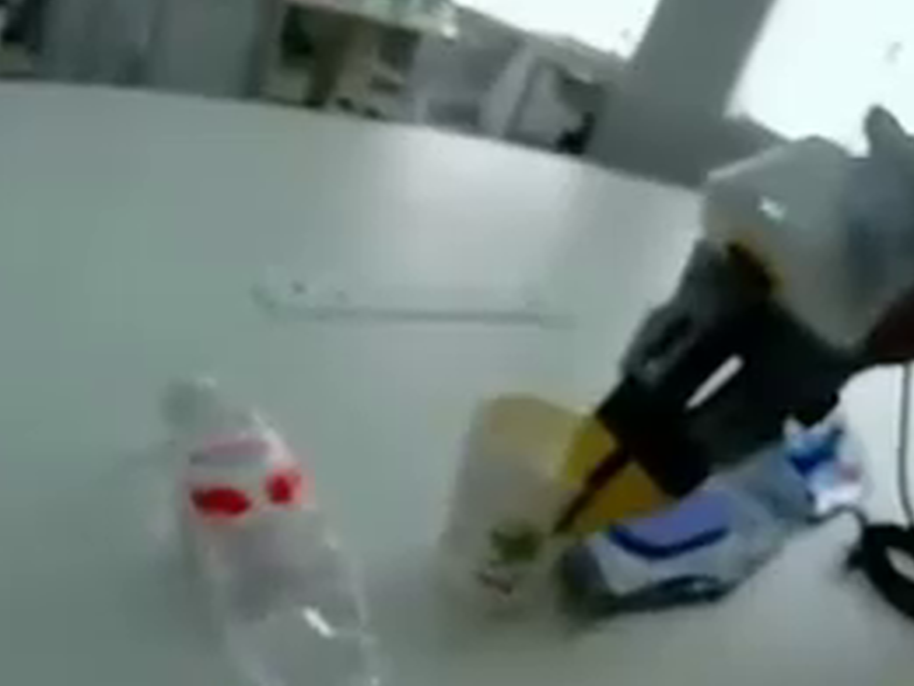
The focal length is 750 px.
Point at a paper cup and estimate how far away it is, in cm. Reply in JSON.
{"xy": [509, 491], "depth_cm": 30.2}
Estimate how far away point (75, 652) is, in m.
0.22
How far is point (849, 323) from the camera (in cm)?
23.6
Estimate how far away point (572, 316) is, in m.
0.68
